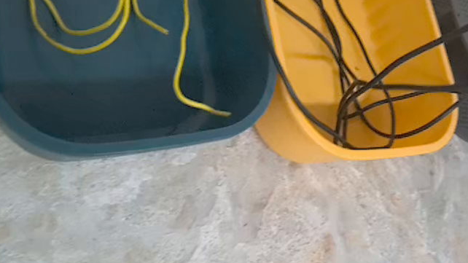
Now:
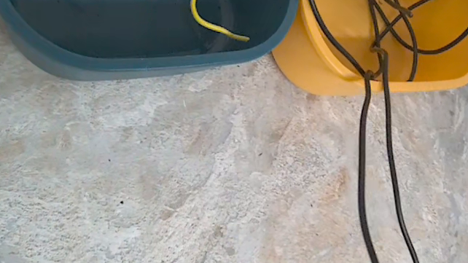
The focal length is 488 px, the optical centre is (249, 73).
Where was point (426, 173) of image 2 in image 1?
[410, 236]
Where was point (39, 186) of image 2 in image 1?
out of view
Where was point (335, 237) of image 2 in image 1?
out of view
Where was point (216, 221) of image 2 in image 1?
out of view
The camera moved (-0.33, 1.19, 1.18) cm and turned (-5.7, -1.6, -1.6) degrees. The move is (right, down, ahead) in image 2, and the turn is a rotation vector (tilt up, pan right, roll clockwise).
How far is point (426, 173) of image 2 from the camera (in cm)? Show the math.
In image 1: (410, 236)
Lens distortion: small, but non-square pixels can throw off triangulation
Depth by eye ~ 39.1 cm
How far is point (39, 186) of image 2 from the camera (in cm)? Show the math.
In image 1: out of view, so can't triangulate
Depth by eye ~ 25.6 cm
